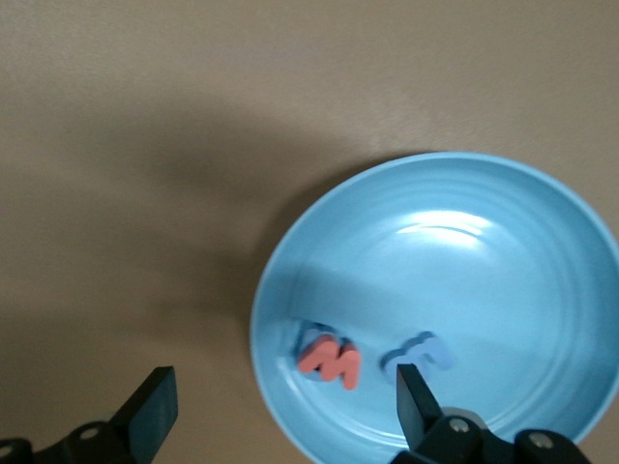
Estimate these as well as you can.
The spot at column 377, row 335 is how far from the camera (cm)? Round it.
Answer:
22 cm.
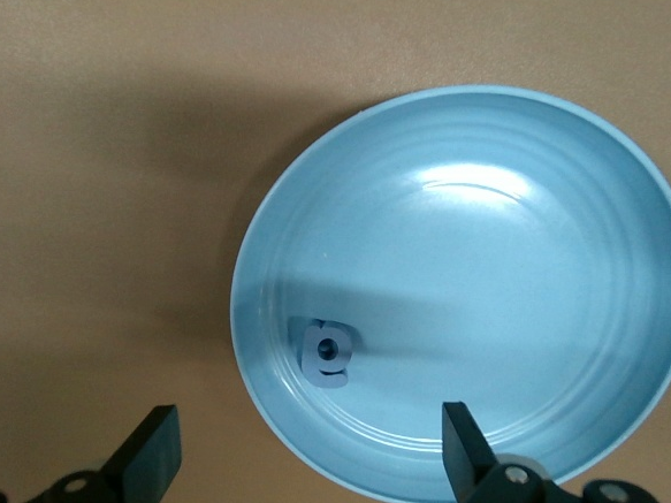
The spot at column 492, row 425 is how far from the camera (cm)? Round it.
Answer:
22 cm.
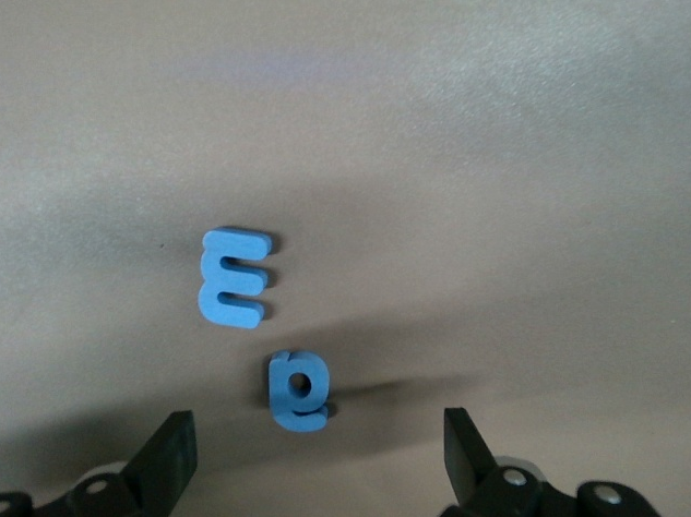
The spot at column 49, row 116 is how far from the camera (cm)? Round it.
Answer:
15 cm.
